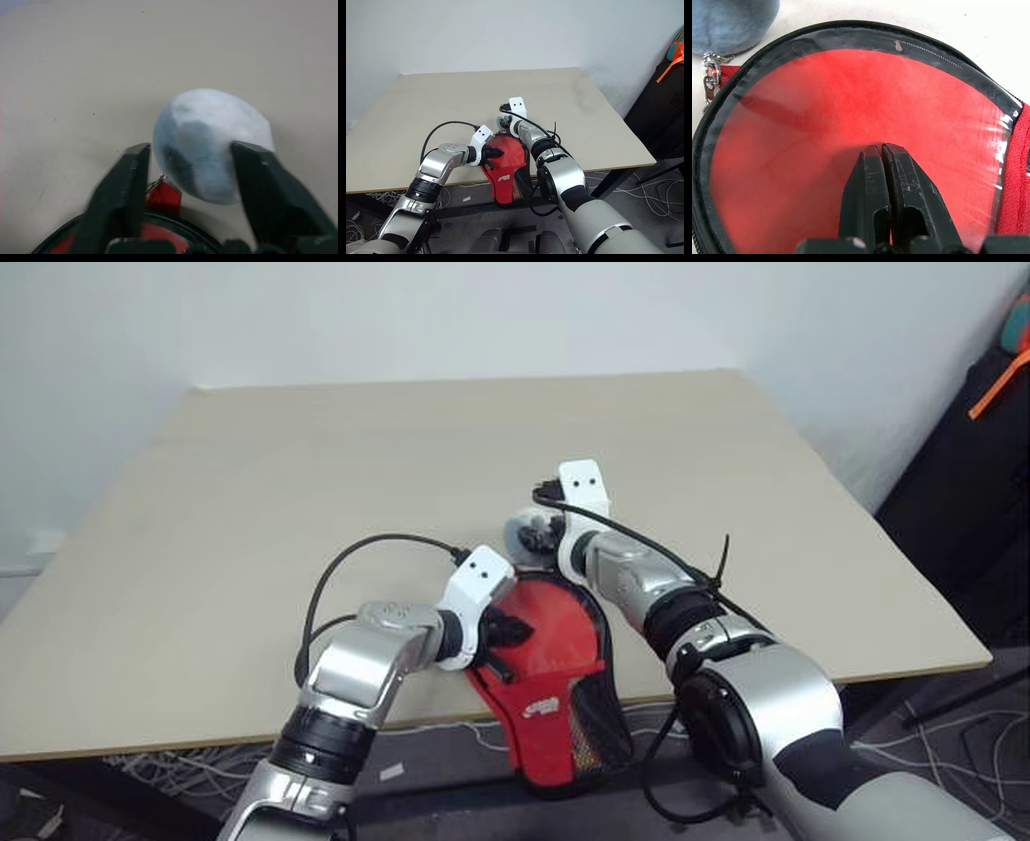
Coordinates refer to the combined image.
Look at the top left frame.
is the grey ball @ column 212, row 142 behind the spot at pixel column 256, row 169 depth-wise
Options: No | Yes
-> Yes
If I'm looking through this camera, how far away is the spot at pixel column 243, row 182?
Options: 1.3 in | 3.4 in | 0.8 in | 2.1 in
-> 3.4 in
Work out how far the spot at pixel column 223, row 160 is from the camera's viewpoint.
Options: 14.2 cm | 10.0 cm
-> 10.0 cm
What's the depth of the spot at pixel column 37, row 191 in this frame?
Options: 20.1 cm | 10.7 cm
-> 20.1 cm
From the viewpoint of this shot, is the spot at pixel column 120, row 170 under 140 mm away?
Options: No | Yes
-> Yes
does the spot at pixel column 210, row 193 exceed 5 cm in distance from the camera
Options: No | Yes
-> Yes
